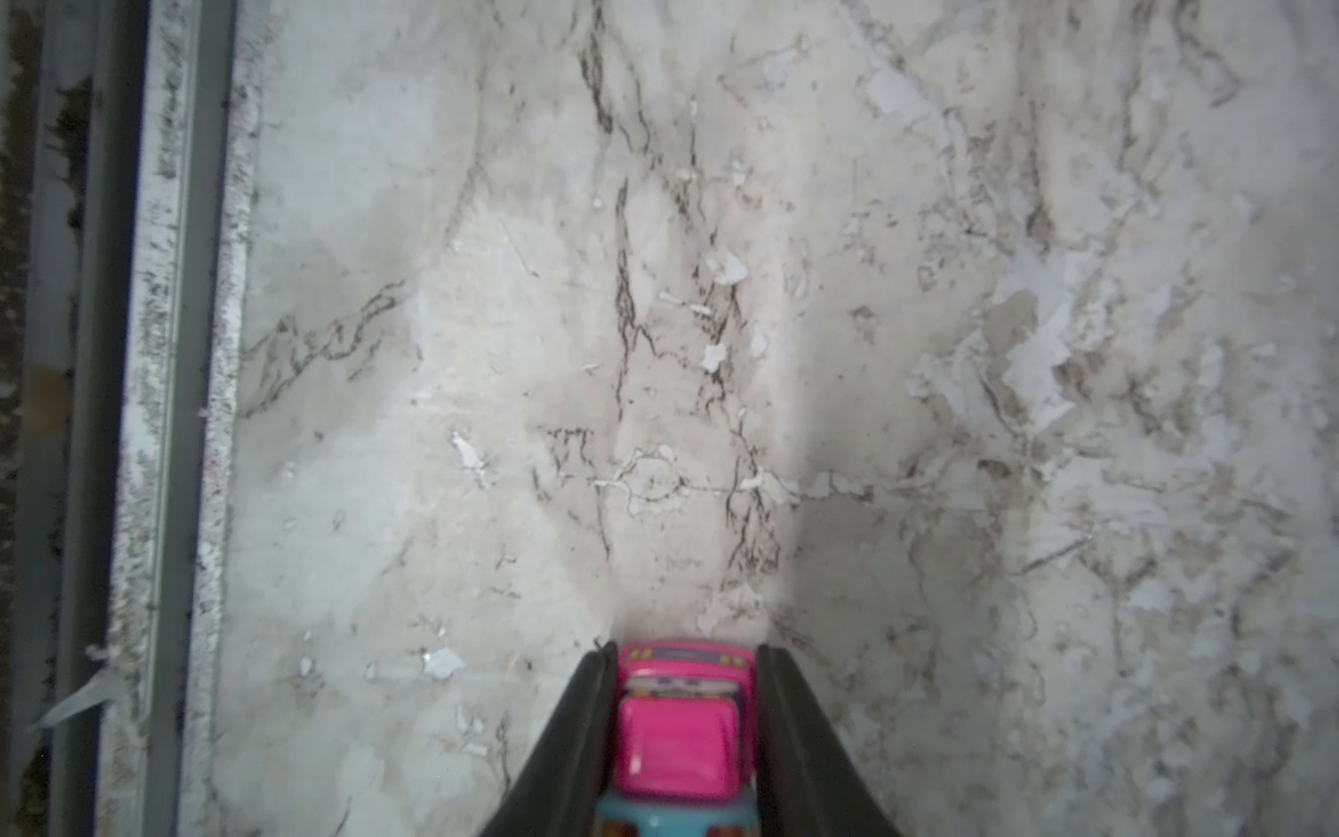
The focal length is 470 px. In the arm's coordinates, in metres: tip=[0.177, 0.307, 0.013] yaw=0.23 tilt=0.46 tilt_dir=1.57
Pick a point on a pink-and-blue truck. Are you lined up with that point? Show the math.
Pink-and-blue truck: at (677, 725)
Where the gripper would land: (676, 683)
Error right in the image ≈ -0.003 m
Error up in the image ≈ 0.006 m (as if seen from straight overhead; perspective puts the point's pixel below the landing spot)
Image right, in the arm's axes = (cos(yaw), sin(yaw)) = (cos(0.23), sin(0.23)) = (0.974, 0.228)
Image up, in the arm's axes = (-sin(yaw), cos(yaw)) = (-0.228, 0.974)
Move = error right × image right + error up × image up = -0.003 × (0.974, 0.228) + 0.006 × (-0.228, 0.974) = (-0.004, 0.005) m
Goal = tip + move = (0.177, 0.307) + (-0.004, 0.005) = (0.173, 0.312) m
Distance to move = √((-0.004)² + 0.005²) = 0.006 m
Lined up (within 0.02 m)? 0.006 < 0.02, so yes
